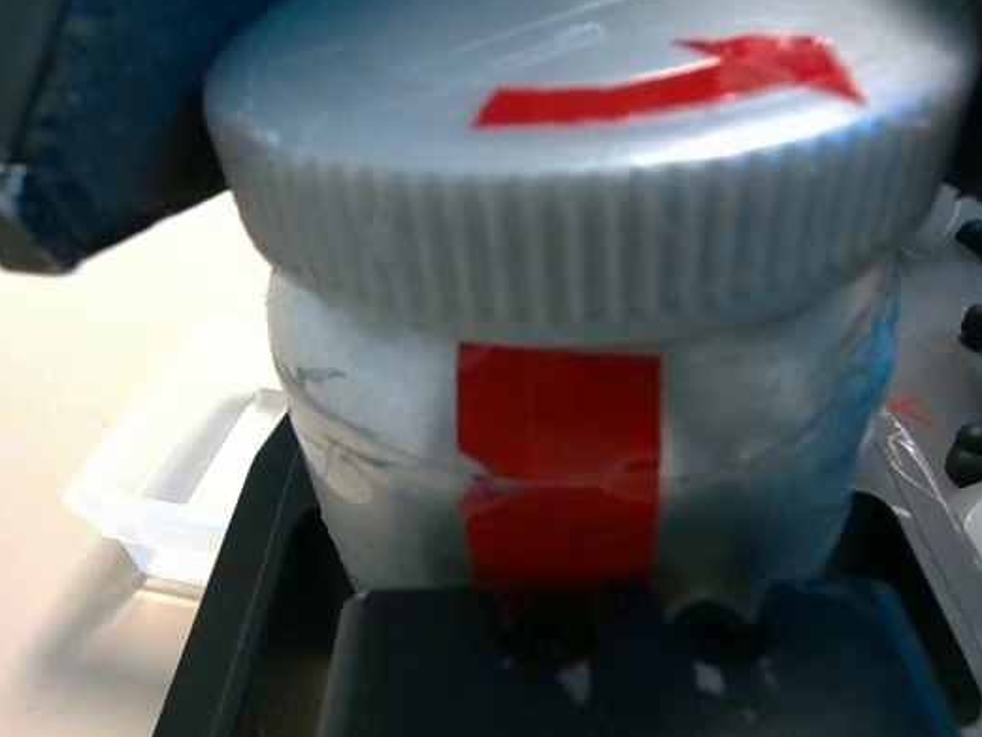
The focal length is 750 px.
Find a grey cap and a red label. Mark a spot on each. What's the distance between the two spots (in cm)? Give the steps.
Grey cap: at (632, 123), depth ≈ 4.8 cm
Red label: at (560, 425), depth ≈ 5.8 cm
Difference in the image plane ≈ 2.2 cm
Depth difference = 5.8 - 4.8 = 1.0 cm
Straight-line distance = √(difference in the image plane² + depth difference²) = √(2.2² + 1.0²) = 2.4 cm
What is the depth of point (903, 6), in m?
0.058
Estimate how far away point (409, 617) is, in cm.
6.2
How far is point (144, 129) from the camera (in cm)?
5.7
